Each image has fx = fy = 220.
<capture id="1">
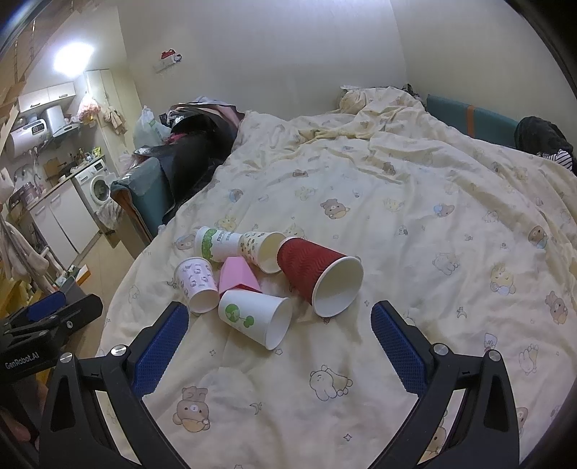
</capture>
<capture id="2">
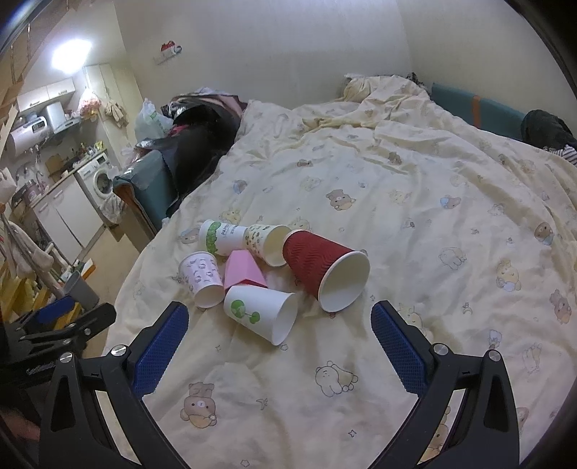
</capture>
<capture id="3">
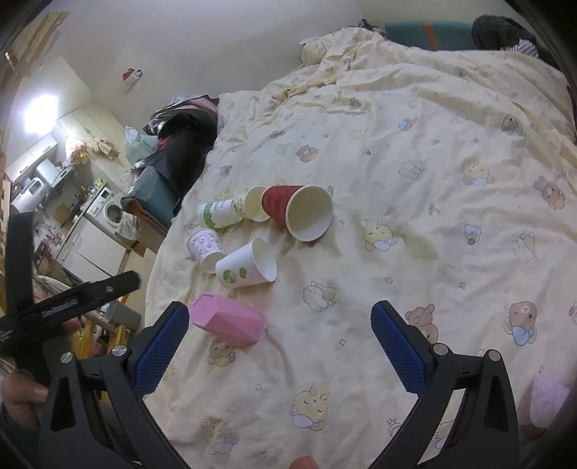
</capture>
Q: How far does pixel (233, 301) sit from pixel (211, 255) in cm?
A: 13.6 centimeters
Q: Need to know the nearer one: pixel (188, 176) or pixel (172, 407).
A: pixel (172, 407)
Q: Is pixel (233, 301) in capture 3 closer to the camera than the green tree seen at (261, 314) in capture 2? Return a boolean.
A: false
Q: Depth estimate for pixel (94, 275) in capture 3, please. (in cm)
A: 182.6 centimeters
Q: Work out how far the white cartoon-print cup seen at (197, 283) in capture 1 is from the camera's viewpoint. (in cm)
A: 31.2 centimeters
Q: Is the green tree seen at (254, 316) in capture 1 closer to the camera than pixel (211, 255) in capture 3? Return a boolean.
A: true
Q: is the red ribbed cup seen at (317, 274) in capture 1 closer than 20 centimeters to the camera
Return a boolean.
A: false
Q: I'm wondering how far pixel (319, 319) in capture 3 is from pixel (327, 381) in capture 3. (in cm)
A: 8.4 centimeters
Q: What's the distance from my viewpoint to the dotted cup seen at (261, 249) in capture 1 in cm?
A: 34.8 centimeters
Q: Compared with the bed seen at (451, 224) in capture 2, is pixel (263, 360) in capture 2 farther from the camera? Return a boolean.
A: false
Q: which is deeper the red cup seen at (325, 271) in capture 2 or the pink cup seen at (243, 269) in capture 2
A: the pink cup
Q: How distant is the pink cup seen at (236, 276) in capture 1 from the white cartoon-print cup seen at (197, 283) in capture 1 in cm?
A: 6.3 centimeters
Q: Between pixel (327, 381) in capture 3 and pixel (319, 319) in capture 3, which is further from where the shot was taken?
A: pixel (319, 319) in capture 3
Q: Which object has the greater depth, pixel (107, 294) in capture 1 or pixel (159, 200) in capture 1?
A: pixel (107, 294) in capture 1
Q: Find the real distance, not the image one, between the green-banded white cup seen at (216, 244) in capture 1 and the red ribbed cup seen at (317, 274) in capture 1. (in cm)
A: 20.3 centimeters
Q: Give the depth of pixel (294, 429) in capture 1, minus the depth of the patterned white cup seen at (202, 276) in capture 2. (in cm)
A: -13.8 centimeters
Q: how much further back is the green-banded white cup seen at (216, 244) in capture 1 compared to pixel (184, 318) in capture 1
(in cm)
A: 27.3 centimeters
